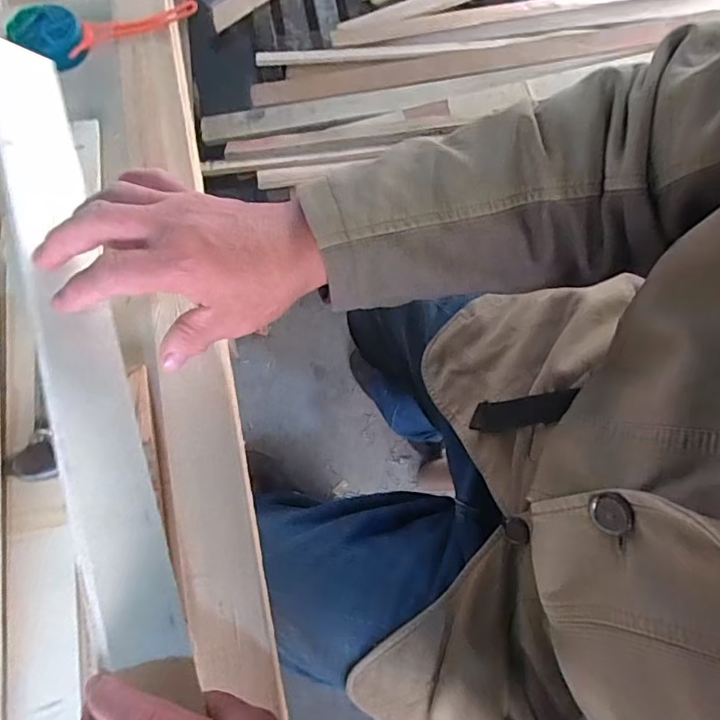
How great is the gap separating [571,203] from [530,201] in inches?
0.92

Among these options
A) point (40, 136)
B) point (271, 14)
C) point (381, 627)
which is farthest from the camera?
point (271, 14)

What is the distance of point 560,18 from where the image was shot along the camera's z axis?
1.234 m

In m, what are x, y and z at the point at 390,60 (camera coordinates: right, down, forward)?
(0.064, -0.646, 1.172)

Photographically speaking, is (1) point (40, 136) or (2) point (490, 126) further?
(1) point (40, 136)

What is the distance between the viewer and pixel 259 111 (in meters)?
1.148

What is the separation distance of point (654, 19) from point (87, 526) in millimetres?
1495

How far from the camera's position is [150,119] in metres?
0.544

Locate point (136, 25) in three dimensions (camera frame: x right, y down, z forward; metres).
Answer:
(-0.243, -0.359, 0.576)

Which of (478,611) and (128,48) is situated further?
(128,48)

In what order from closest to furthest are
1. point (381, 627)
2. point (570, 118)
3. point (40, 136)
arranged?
point (570, 118) < point (40, 136) < point (381, 627)

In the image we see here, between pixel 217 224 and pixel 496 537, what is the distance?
0.976 feet

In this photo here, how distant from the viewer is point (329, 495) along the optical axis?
3.221 feet

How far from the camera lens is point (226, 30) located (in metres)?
1.309

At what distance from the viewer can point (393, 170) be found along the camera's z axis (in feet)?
1.082

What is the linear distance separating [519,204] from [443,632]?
1.069 ft

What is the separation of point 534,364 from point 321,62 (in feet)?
3.271

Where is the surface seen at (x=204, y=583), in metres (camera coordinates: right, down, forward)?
(-0.122, 0.176, 0.388)

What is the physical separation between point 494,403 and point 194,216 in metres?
0.297

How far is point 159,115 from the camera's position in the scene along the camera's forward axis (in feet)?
1.783

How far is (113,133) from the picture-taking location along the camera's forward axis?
1.780 ft

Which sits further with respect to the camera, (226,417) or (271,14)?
(271,14)

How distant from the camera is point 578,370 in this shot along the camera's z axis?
43.2 cm
